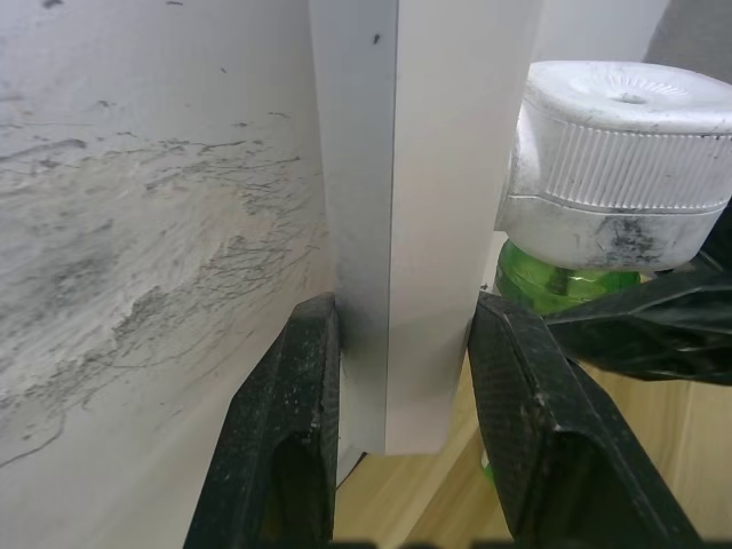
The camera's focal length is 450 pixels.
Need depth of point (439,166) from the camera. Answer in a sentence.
Looking through the camera, point (439,166) is about 6.7 cm away.
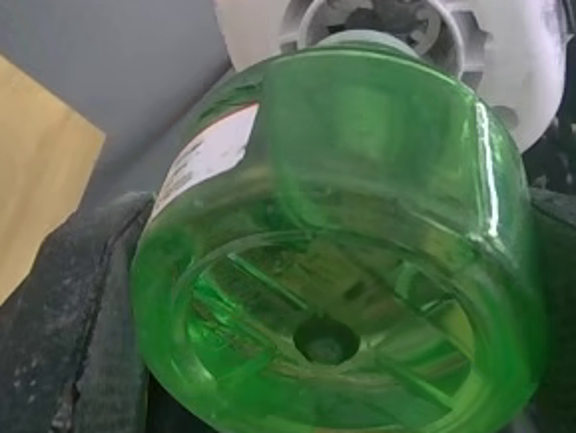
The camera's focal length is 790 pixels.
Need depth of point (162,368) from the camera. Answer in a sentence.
Looking through the camera, point (162,368) is about 8.8 cm away.
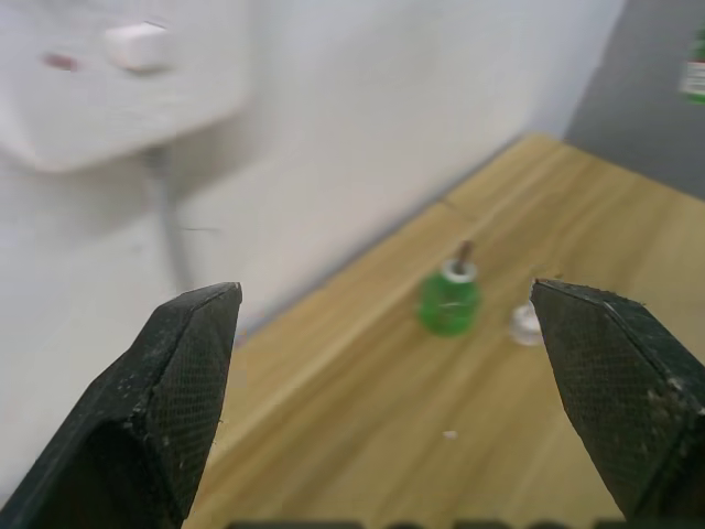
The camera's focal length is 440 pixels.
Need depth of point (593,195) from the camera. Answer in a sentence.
Looking through the camera, point (593,195) is about 46.6 cm away.
